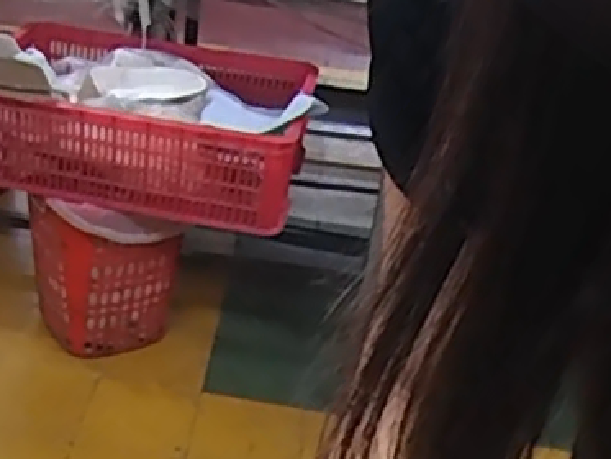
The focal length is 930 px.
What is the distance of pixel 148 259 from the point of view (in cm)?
165.5

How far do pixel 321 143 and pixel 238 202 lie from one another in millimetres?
1239

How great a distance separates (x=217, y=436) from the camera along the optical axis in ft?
5.338

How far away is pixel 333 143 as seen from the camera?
2.768 metres

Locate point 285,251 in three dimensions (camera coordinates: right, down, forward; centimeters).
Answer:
(-4.8, 5.3, 222.9)

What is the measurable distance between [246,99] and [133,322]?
475 millimetres

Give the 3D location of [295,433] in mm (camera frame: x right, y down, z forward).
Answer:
(-18, 359, 1638)

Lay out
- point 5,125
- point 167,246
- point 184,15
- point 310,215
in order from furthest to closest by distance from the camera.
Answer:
point 310,215 > point 184,15 > point 167,246 > point 5,125

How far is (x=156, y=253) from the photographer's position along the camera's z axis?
1.652 meters

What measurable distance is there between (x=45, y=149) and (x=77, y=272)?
0.232 m

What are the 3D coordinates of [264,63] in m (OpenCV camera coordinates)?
(-0.081, -0.328, 1.824)

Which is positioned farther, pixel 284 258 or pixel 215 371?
pixel 284 258

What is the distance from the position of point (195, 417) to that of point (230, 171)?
468 mm

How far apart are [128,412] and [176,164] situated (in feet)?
1.538

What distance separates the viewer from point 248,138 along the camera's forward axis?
1480mm

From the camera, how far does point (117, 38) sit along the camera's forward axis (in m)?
1.782

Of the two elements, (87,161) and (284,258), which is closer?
(87,161)

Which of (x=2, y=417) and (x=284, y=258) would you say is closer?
(x=2, y=417)

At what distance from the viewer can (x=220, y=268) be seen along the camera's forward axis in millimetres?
2077

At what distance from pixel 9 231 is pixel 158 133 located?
2.787 feet

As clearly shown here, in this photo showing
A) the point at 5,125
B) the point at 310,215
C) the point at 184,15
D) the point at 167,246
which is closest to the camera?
the point at 5,125

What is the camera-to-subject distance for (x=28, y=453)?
153.0 cm

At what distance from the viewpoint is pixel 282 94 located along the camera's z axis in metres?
1.777
